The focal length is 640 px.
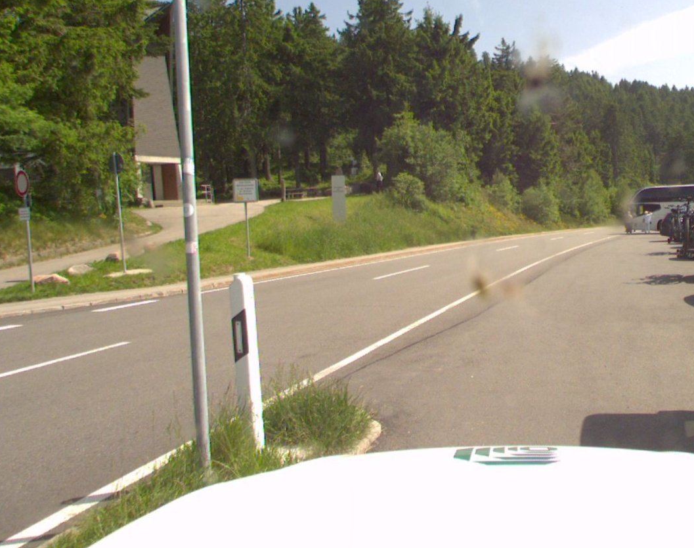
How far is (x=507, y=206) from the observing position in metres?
63.9

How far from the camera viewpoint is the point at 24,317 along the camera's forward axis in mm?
13536

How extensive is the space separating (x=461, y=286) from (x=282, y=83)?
5435cm

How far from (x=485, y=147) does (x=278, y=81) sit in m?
26.9

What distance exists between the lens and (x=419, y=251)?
29.3m

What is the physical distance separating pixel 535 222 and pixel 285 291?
2043 inches

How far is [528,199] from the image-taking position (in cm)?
6533

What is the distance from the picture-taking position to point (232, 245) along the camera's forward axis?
83.1 ft

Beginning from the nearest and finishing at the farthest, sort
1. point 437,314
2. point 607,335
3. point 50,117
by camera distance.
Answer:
point 607,335 < point 437,314 < point 50,117

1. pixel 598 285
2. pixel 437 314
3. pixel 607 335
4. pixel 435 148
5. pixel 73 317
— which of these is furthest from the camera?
pixel 435 148

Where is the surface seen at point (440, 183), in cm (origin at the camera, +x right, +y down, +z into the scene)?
(724, -671, 4733)

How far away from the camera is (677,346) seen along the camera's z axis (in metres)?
6.32

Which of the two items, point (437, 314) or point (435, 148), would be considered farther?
point (435, 148)

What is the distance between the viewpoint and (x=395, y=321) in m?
9.22

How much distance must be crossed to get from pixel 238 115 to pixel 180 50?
60974 millimetres

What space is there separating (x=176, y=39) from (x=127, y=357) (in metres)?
5.16

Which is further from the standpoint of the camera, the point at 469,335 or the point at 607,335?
the point at 469,335

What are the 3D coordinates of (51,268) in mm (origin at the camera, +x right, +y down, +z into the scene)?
(-8162, -296, 21134)

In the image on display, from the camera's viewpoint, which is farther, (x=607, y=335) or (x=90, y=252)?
(x=90, y=252)

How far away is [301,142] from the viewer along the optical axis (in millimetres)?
62083

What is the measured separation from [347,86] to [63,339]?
5255 cm

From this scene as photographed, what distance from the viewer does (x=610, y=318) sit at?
810cm

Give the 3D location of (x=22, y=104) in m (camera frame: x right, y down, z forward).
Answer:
(-9.35, -5.14, 21.54)
